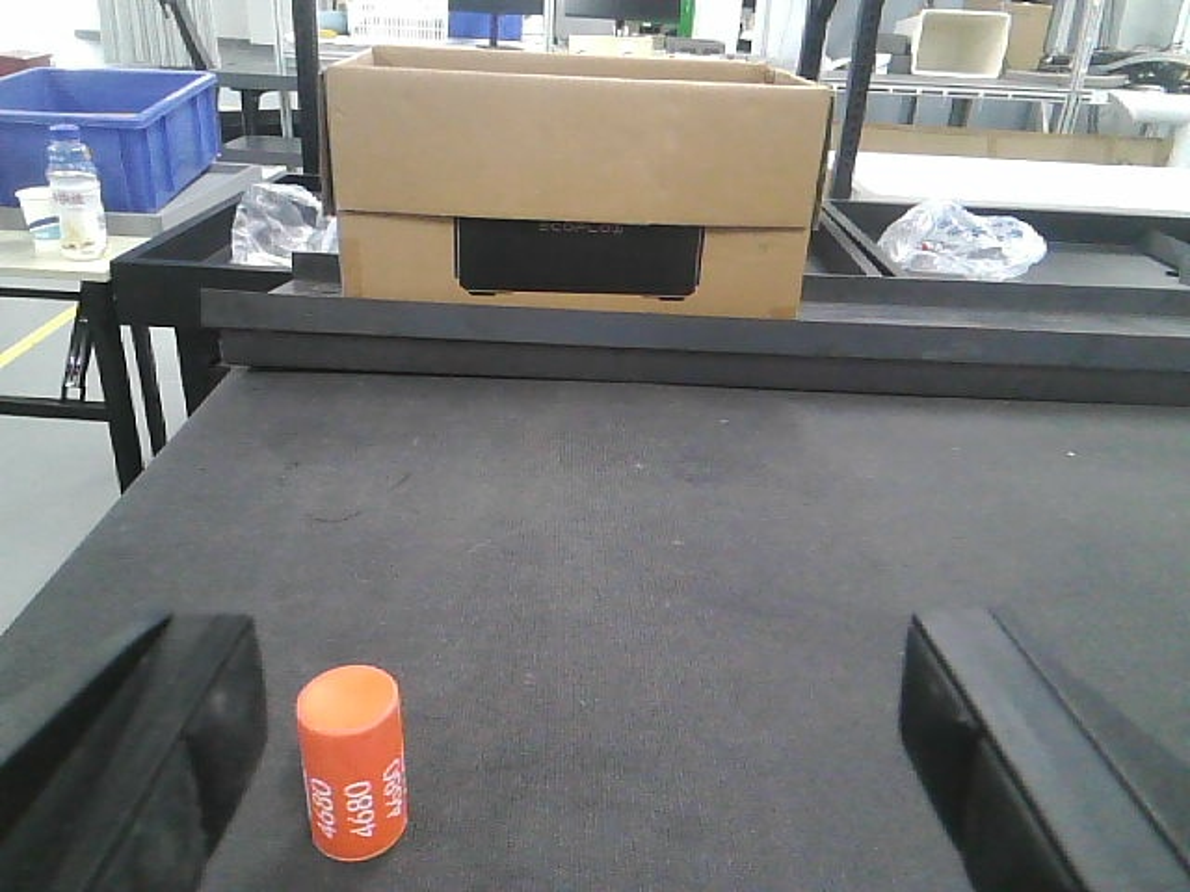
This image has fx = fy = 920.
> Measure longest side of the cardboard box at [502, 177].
456 mm.
